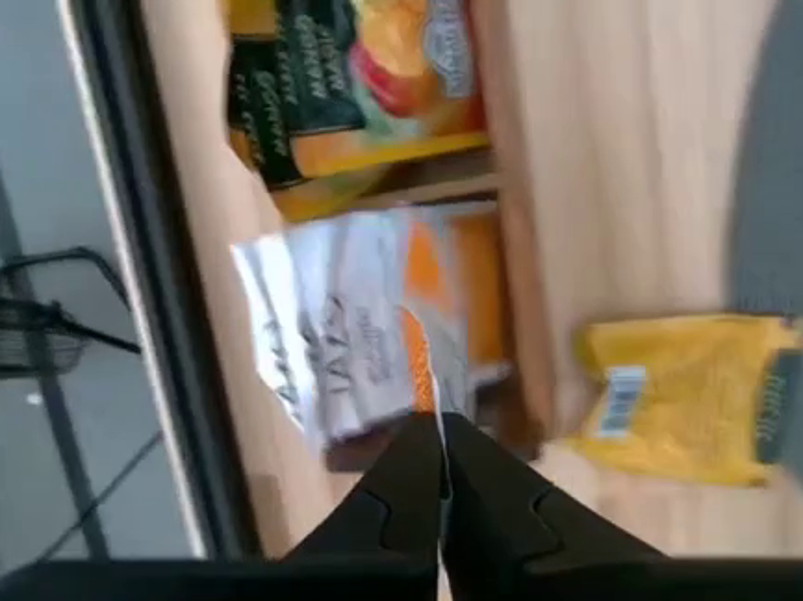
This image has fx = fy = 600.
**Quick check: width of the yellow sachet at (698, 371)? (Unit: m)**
0.064

